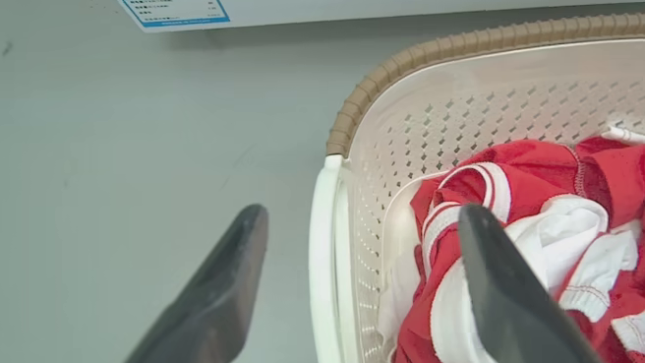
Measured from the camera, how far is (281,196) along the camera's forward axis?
372 mm

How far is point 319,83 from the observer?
39.9 centimetres

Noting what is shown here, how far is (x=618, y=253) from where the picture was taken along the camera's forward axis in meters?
0.25

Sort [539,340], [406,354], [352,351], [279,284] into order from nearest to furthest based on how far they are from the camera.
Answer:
[539,340] → [352,351] → [406,354] → [279,284]

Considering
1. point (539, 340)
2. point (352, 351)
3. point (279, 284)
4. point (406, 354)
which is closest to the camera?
point (539, 340)

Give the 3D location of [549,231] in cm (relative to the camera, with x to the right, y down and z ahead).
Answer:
(12.9, 2.9, 26.2)

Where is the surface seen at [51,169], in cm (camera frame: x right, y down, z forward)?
(-21.4, -0.9, 39.6)

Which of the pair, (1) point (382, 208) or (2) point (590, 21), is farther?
(1) point (382, 208)

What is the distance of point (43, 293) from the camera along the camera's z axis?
364 mm

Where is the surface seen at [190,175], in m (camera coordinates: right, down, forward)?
(-0.102, -0.004, 0.385)

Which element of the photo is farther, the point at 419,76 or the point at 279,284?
the point at 279,284

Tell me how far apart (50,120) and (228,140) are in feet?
0.49

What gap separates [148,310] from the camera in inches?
13.92

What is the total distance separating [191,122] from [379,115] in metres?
0.21

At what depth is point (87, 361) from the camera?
13.60 inches

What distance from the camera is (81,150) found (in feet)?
1.31

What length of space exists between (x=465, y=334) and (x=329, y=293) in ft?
0.30

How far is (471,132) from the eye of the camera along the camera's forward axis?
0.30 m

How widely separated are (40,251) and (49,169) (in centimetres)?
6.6

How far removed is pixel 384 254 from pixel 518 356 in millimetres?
238

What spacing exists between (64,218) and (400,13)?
0.30 m

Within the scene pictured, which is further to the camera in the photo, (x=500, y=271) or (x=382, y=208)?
(x=382, y=208)

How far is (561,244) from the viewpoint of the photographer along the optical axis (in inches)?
10.15
